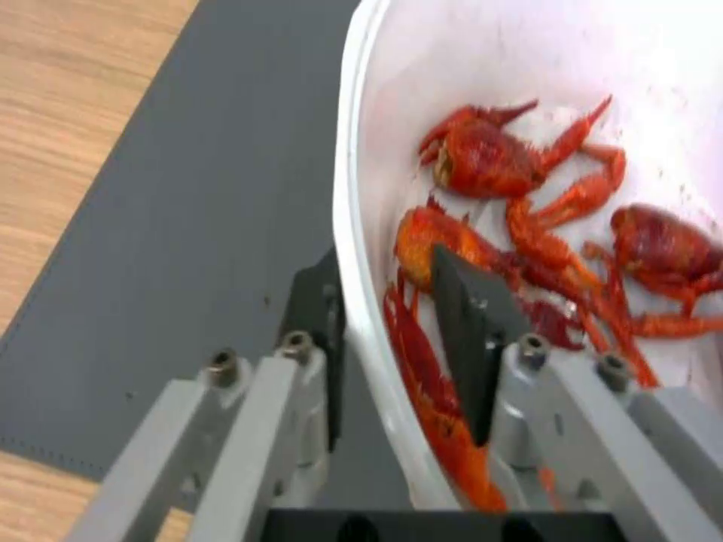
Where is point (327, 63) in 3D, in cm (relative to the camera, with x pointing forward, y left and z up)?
(26.3, 2.4, 11.3)

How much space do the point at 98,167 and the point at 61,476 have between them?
12.5 cm

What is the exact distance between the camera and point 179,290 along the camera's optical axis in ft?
0.61

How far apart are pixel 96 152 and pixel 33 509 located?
0.14 meters

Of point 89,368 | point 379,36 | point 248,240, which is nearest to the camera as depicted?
point 379,36

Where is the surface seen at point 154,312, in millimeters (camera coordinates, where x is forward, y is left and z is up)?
(179, 102, -15)

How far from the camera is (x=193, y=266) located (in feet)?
0.63

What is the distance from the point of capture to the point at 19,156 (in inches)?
7.96

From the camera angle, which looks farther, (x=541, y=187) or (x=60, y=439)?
(x=541, y=187)

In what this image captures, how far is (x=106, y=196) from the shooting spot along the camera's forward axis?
0.20m

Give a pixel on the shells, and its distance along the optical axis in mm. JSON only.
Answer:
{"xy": [489, 159], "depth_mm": 179}

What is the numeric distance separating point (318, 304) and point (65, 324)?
5.80 inches

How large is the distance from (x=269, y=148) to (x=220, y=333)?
93 mm

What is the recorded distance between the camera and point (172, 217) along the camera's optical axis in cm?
20.0

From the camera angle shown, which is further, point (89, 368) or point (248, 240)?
point (248, 240)

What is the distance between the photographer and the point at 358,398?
0.18 metres

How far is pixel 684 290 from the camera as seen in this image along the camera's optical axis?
174 mm

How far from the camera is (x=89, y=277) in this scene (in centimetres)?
18.1
